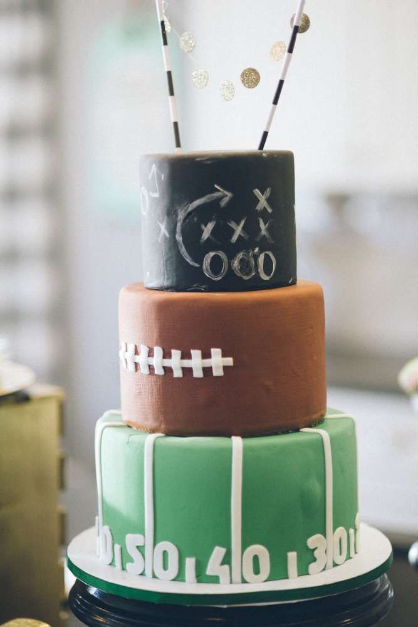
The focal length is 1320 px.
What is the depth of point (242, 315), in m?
1.023
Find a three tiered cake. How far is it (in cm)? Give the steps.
Location: (225, 405)
Opposite edges: (215, 154), (231, 602)
Span in pixels = √((231 − 215)² + (602 − 154)²) = 448 px
Actual span ≈ 35.3 cm
Depth = focal length × actual span ÷ span in pixels = 1320 × 35.3 ÷ 448 = 104.0 cm
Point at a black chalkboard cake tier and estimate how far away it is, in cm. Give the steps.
Location: (218, 221)
Opposite edges: (141, 222), (293, 219)
Span in pixels = √((293 − 141)² + (222 − 219)²) = 152 px
Actual span ≈ 12.0 cm
Depth = focal length × actual span ÷ span in pixels = 1320 × 12.0 ÷ 152 = 104.2 cm
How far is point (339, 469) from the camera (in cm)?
107.0
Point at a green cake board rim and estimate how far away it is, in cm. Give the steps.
Location: (232, 593)
Opposite edges: (79, 578), (388, 568)
Span in pixels = √((388 − 79)² + (578 − 568)²) = 309 px
Actual span ≈ 23.7 cm
Depth = focal length × actual span ÷ span in pixels = 1320 × 23.7 ÷ 309 = 101.2 cm
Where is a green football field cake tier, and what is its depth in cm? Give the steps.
Location: (227, 503)
Opposite edges: (99, 503), (356, 501)
Span in pixels = √((356 − 99)² + (503 − 501)²) = 257 px
Actual span ≈ 20.2 cm
Depth = focal length × actual span ÷ span in pixels = 1320 × 20.2 ÷ 257 = 103.8 cm
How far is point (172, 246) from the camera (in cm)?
104.6
